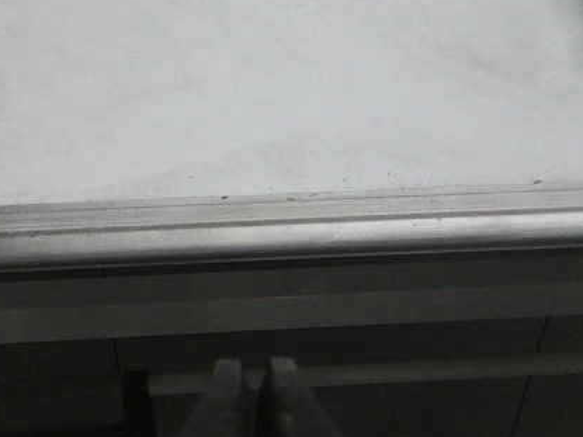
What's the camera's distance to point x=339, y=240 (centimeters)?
Relative to the camera, point x=339, y=240 sits at a depth of 23 centimeters.

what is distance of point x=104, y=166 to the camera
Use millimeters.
Point x=104, y=166 lies at roughly 223 millimeters from the camera.

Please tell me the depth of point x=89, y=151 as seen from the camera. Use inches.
Point x=89, y=151 appears at a camera distance of 9 inches.

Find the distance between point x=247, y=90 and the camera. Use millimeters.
Point x=247, y=90 lies at roughly 231 millimeters from the camera.

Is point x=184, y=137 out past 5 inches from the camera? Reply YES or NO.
YES

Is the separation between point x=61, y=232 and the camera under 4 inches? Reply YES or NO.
NO

